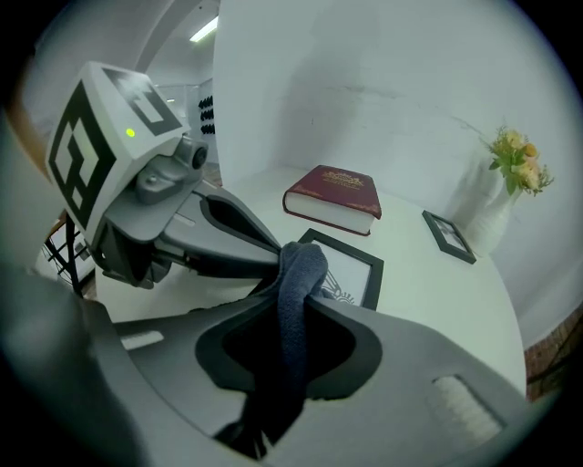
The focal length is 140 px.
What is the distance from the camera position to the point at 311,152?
0.437m

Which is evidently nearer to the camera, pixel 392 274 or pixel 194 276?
pixel 194 276

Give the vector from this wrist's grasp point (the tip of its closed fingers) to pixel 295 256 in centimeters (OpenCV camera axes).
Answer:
(1.0, -3.0, 1.1)

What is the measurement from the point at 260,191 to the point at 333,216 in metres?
0.193

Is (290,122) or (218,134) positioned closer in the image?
(290,122)

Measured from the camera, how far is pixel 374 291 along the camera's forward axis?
12.7cm

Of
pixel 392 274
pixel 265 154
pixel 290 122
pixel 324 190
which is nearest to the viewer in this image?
pixel 392 274

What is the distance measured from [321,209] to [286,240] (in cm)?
7.9

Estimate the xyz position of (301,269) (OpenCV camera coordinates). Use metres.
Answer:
(0.008, 0.032, 0.108)

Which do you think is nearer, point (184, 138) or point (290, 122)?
point (184, 138)

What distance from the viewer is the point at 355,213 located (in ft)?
0.659

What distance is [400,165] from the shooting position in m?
0.317

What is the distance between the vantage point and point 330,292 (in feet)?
0.427

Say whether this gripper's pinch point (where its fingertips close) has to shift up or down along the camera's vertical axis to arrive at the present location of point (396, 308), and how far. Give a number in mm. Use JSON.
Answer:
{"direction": "down", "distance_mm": 35}

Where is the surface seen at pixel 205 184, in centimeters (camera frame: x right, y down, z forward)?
(-8.1, -4.3, 11.4)

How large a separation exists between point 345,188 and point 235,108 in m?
0.620

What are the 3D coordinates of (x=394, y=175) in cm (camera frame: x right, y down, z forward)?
(31.0, -16.4, 33.9)

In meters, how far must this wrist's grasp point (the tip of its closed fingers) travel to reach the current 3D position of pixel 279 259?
0.031

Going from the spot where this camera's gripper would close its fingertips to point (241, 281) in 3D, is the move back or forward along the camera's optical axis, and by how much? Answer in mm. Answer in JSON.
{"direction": "forward", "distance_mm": 31}

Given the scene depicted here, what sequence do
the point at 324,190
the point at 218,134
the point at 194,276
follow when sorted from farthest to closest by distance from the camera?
the point at 218,134 → the point at 324,190 → the point at 194,276

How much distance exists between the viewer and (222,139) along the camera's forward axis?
1.956 feet

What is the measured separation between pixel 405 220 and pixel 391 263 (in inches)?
6.54

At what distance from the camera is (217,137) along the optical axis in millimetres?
608

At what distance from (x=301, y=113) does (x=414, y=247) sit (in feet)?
1.618

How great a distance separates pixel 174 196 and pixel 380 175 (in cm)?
47.7

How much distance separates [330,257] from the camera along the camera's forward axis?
0.167 metres

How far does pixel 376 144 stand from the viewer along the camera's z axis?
0.323 meters
